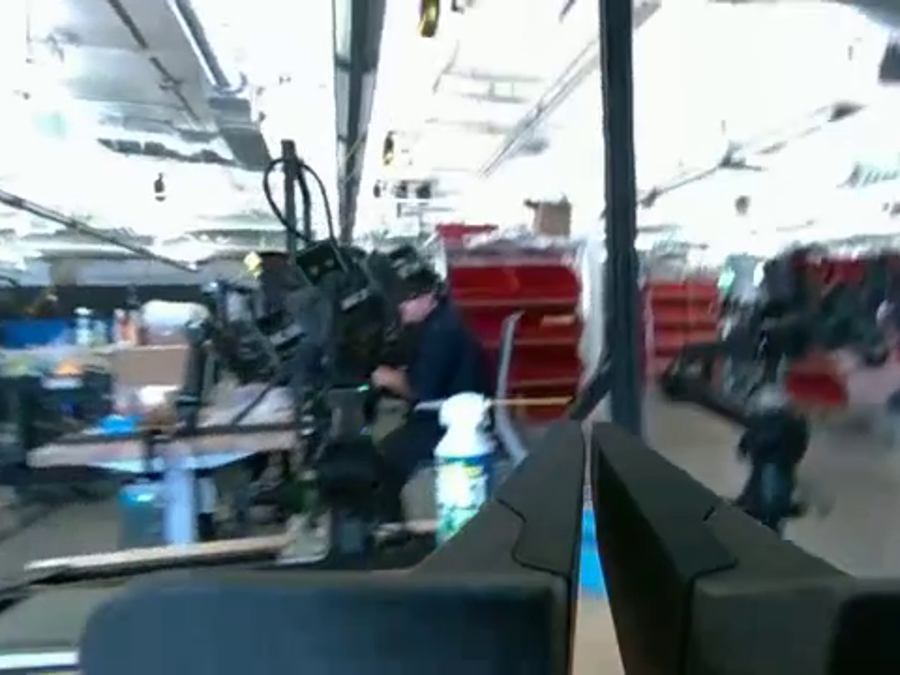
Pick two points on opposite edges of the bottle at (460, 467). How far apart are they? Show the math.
True span: about 6.4 cm
Endpoints: (435, 467), (492, 467)
Apparent span = 492 - 435 = 57 px
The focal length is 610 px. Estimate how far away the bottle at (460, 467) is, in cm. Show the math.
Depth = focal length * true span / apparent span = 610 * 6.4 / 57 = 68.5 cm
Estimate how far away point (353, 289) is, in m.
0.640
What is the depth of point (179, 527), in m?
2.148
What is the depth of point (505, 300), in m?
4.142
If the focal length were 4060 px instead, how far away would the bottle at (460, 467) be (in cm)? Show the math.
Depth = focal length * true span / apparent span = 4060 * 6.4 / 57 = 455.9 cm
